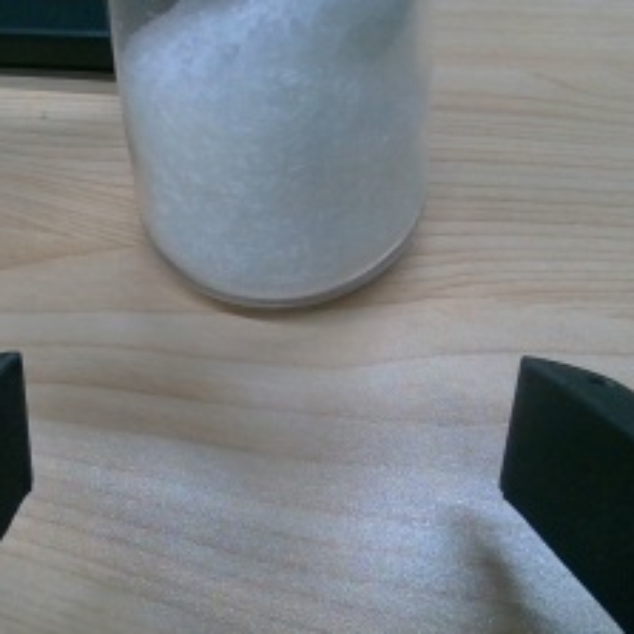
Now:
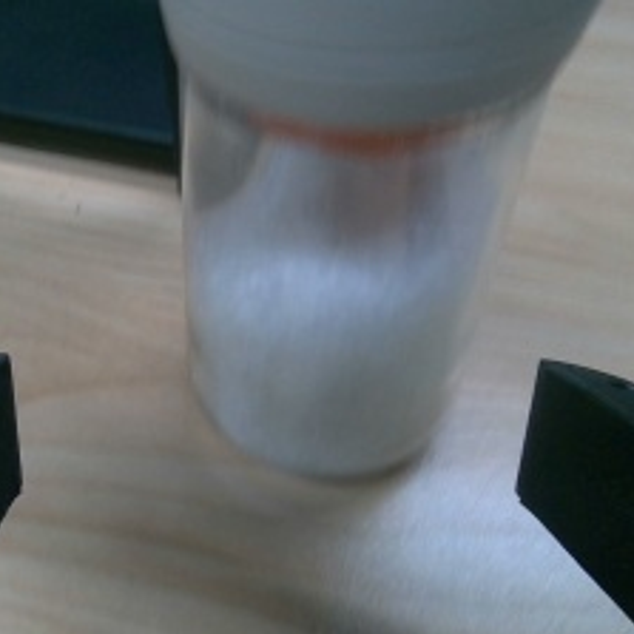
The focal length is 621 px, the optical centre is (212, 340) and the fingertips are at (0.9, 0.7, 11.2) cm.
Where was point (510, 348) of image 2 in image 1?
[483, 191]
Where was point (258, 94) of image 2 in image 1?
out of view
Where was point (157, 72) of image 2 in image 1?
out of view
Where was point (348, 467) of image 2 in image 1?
[312, 292]
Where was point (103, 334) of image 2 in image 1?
[63, 213]
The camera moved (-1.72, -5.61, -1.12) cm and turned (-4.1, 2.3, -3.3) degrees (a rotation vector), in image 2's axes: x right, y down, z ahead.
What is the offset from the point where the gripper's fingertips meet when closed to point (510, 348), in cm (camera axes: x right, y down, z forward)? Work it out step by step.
Same point in image 1: (483, 191)
Lens distortion: small
Corrected for the turn = (483, 191) rotated by (4.1, -2.3, 3.3) degrees = (468, 161)
Shift in y = 161 - 348 = -187 px
Pixels from centre = 161 - 340 = -179 px
Depth = (focal length * move down - pixels from centre * move ahead) / shift = (621 * (-5.61) - (-179) * (-1.12)) / (-187) = (-3483.81 - 200.48) / (-187) = -3684.29 / (-187) = 19.7 cm
Right of the camera = (x - centre x) * depth / focal length = (510 - 212) * 19.7 / 621 = 9.5 cm
Down from the camera = (y - centre y) * depth / focal length = (348 - 340) * 19.7 / 621 = 0.3 cm
From the fingertips = (right, down, depth) - fingertips = (9.5, 0.3, 19.7) - (0.9, 0.7, 11.2) = (8.6, -0.4, 8.5) cm
Is that point where the fingertips would close? no
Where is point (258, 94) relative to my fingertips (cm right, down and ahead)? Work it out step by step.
Same point in image 1: out of view, so can't triangulate
Depth ≈ 10.3 cm
Right of the camera = (x - centre x) * depth / focal length = (258 - 212) * 10.3 / 621 = 0.8 cm
Down from the camera = (y - centre y) * depth / focal length = (94 - 340) * 10.3 / 621 = -4.1 cm
From the fingertips = (right, down, depth) - fingertips = (0.8, -4.1, 10.3) - (0.9, 0.7, 11.2) = (-0.1, -4.8, -0.9) cm
Is that point where the fingertips would close? no
